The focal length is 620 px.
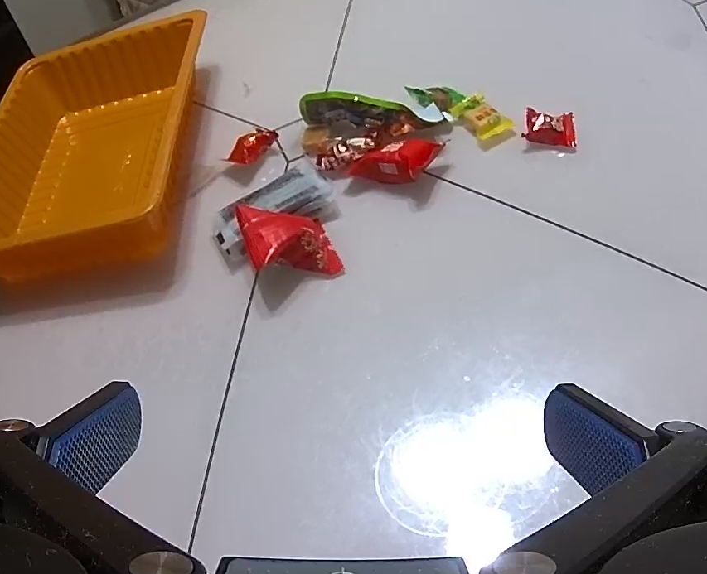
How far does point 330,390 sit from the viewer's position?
361 millimetres

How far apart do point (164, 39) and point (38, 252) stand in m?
0.255

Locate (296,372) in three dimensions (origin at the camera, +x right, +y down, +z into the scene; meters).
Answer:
(-0.034, 0.052, 0.373)

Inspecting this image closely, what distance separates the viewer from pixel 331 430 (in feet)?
1.136

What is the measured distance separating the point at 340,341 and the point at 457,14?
1.222ft

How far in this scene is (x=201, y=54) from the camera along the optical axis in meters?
0.612

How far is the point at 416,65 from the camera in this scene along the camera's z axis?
0.527 meters

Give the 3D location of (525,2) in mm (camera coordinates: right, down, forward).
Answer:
(176, -285, 562)

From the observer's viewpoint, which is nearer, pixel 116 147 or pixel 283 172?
pixel 283 172

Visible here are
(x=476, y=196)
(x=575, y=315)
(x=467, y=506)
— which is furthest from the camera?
(x=476, y=196)

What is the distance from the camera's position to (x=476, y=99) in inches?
18.44

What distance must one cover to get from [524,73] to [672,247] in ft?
0.692

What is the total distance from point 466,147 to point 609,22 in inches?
8.90

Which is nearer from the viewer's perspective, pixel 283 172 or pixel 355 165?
pixel 355 165

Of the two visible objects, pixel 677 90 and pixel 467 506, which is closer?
pixel 467 506

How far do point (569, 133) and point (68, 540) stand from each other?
17.32 inches

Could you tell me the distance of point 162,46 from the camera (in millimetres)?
548

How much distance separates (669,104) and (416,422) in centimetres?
33.1

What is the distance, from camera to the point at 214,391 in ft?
1.230

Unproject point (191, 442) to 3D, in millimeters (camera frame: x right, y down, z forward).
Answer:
(-97, 95, 357)

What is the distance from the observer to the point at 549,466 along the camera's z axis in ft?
1.014

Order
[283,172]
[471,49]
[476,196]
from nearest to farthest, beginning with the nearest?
[476,196] < [283,172] < [471,49]

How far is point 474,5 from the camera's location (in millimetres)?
573
